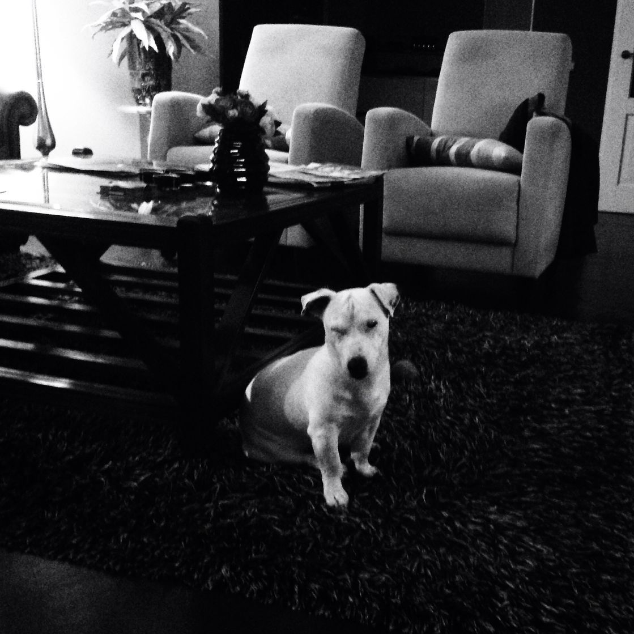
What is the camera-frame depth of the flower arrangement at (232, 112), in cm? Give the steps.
Edges: (200, 100), (281, 123)
Real span across the view ≈ 19.0 cm
Span in the image = √((281 - 200)² + (123 - 100)²) = 84 px
Focal length ≈ 740 px
Depth = focal length · real span / span in the image = 740 · 19.0 / 84 = 167.4 cm
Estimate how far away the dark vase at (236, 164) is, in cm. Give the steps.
Edges: (239, 122), (239, 198)
Real span across the view ≈ 17.6 cm
Span in the image = 198 - 122 = 76 px
Depth = focal length · real span / span in the image = 740 · 17.6 / 76 = 171.4 cm
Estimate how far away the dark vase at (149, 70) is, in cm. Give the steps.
Edges: (137, 39), (137, 105)
Real span across the view ≈ 37.5 cm
Span in the image = 105 - 39 = 66 px
Depth = focal length · real span / span in the image = 740 · 37.5 / 66 = 420.5 cm
